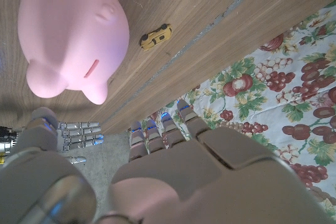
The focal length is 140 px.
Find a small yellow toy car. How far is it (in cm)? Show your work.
Pixel: (155, 35)
Endpoints: (140, 45), (171, 29)
Size in pixels = √((171 - 140)² + (45 - 29)²) = 35 px
True size ≈ 7.0 cm
Distance = focal length × true size / size in pixels = 140 × 7.0 / 35 = 28.0 cm
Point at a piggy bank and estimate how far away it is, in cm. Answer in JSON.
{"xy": [75, 46], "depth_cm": 14.6}
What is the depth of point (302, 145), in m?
0.387
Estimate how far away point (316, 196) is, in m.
0.366
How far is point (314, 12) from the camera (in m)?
0.375
